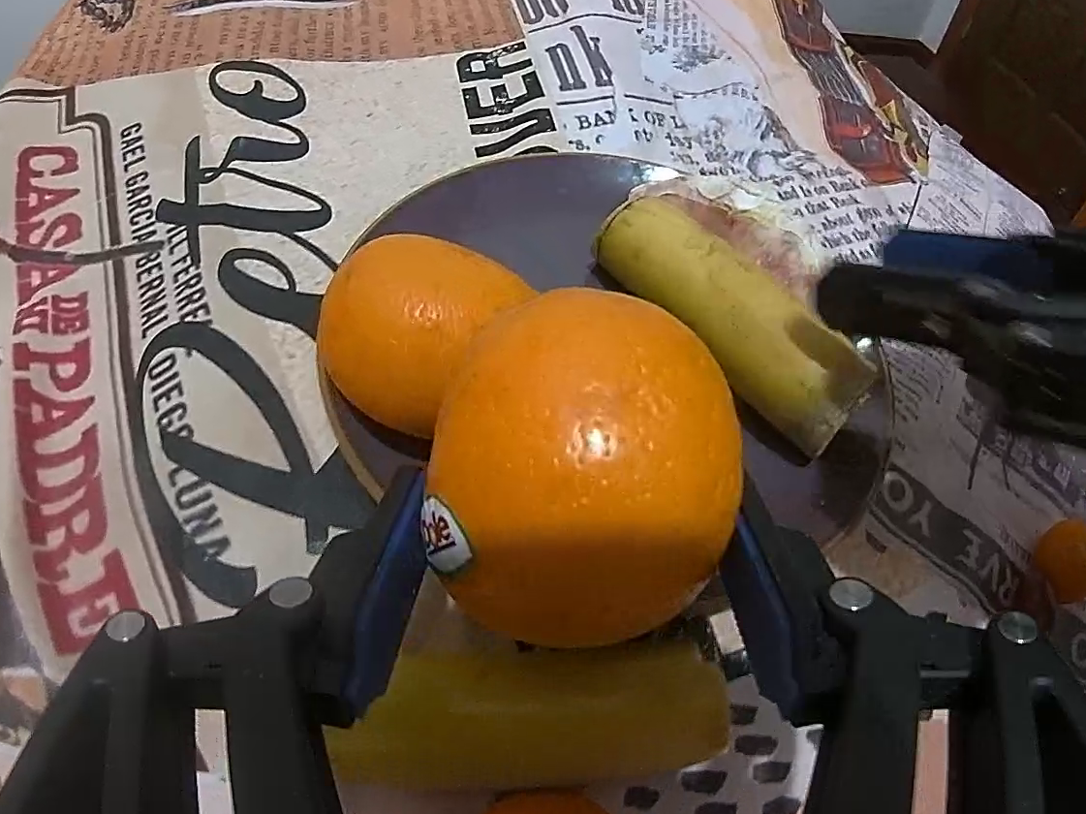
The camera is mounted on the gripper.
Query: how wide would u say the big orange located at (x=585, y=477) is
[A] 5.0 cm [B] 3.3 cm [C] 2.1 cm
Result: [A] 5.0 cm
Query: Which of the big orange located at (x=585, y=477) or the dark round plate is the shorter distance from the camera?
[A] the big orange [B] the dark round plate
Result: [A] the big orange
